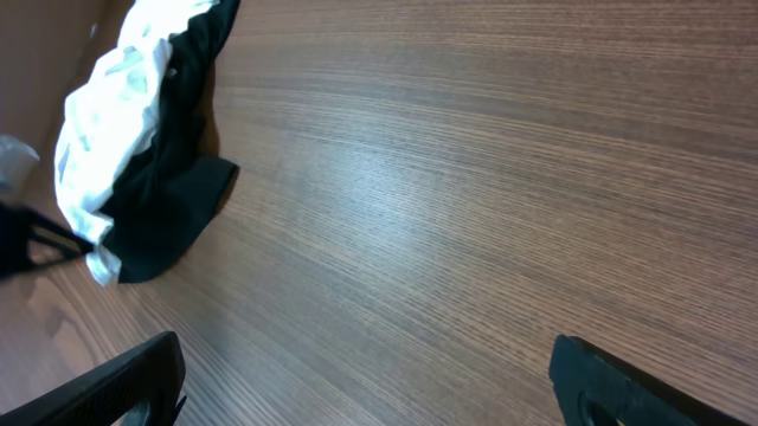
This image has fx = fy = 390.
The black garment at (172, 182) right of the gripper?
No.
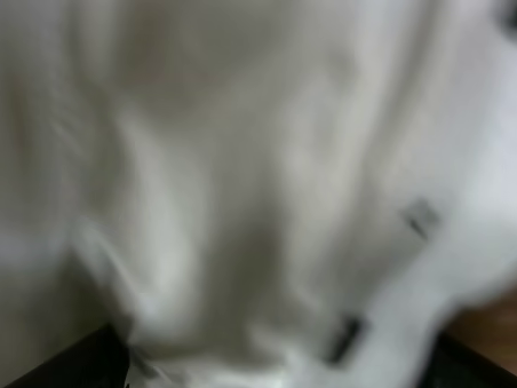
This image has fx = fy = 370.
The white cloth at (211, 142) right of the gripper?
No.
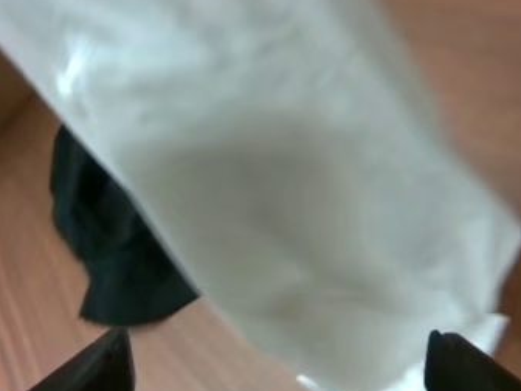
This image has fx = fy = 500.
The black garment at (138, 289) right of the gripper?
No.
